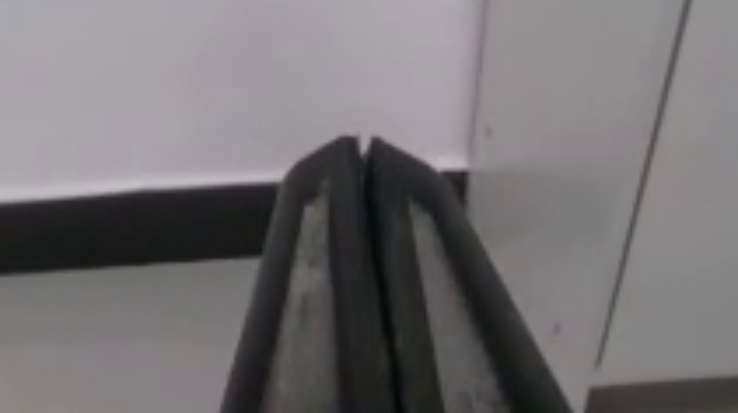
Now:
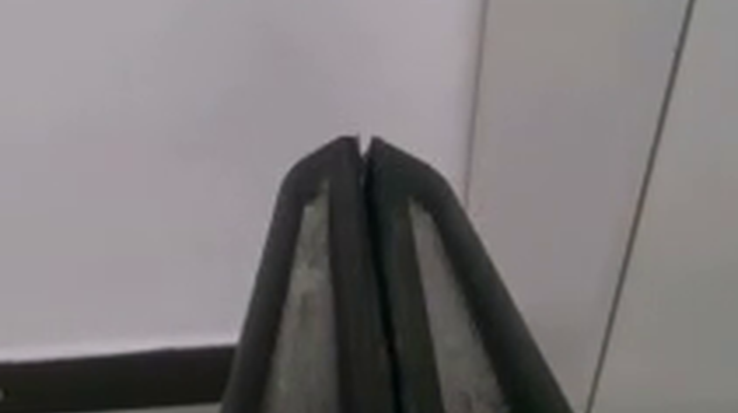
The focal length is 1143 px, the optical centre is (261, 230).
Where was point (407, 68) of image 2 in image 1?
out of view
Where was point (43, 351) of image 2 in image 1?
[5, 194]
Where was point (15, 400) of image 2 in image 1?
out of view
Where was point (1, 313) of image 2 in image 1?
out of view
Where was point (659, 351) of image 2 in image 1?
out of view
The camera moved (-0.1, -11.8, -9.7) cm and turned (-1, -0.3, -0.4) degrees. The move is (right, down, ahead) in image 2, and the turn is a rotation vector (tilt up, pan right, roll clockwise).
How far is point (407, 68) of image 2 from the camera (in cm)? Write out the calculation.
In image 1: out of view, so can't triangulate
Estimated depth ≈ 65.8 cm
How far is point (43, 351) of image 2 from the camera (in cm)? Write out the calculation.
In image 1: (5, 194)
Lens distortion: small
With the camera's turn undone = (5, 194) rotated by (1, 0.3, 0.4) degrees = (11, 172)
Disparity in y = 172 - 351 = -179 px
Pixels from centre = 172 - 230 = -58 px
Depth = (focal length · move down - pixels from centre · move ahead) / disparity = (1143 · (-11.8) - (-58) · (-9.7)) / (-179) = (-13487.4 - 562.6) / (-179) = -14050 / (-179) = 78.5 cm
